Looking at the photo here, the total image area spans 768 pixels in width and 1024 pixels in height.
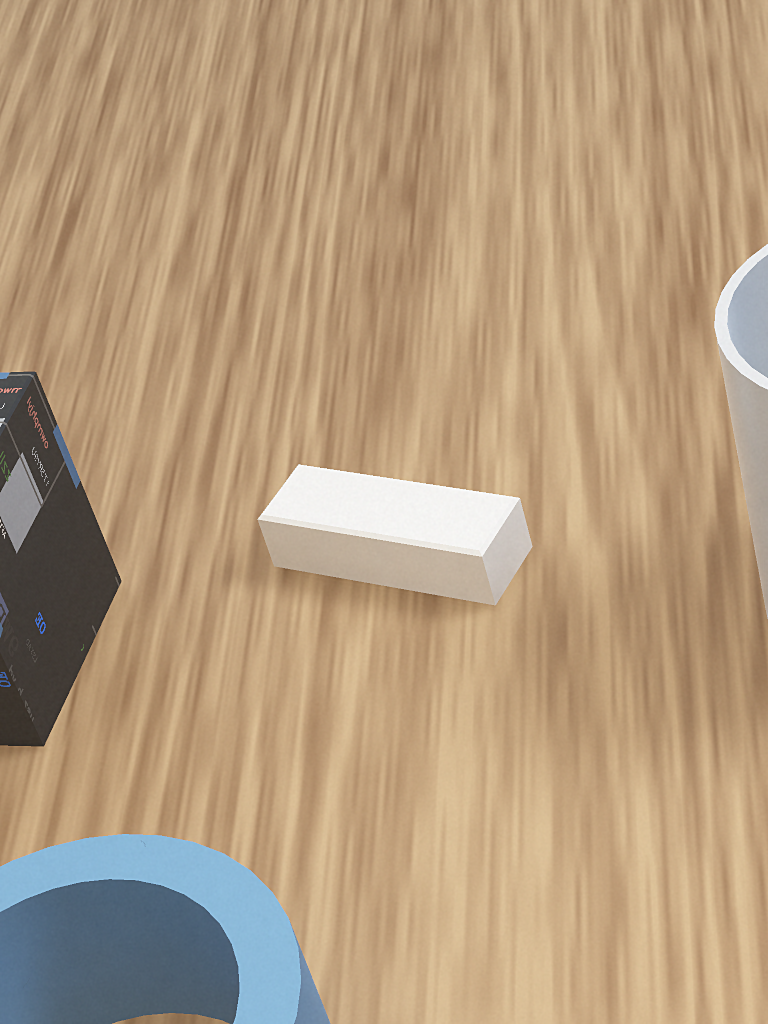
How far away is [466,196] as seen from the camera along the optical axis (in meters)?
0.797

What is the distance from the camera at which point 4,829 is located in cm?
61.5

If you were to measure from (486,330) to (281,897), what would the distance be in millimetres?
227

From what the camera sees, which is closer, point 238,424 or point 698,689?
point 698,689

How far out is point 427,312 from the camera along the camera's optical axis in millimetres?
750

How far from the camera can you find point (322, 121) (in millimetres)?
858

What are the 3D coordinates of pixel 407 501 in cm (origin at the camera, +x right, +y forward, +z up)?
(0.6, 64.7, 0.3)

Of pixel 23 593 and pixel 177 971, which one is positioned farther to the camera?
pixel 23 593

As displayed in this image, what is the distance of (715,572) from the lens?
626 millimetres

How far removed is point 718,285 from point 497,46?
7.40 inches

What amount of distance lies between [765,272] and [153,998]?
8.92 inches

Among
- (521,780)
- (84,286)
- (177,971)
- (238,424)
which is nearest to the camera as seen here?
(177,971)

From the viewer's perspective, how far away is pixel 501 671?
617 mm

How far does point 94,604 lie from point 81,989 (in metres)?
0.145

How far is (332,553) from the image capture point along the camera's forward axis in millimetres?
653

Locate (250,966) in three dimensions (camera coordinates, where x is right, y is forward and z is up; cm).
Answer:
(-2.8, 49.6, -9.5)

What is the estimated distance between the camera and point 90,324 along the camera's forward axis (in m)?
0.791
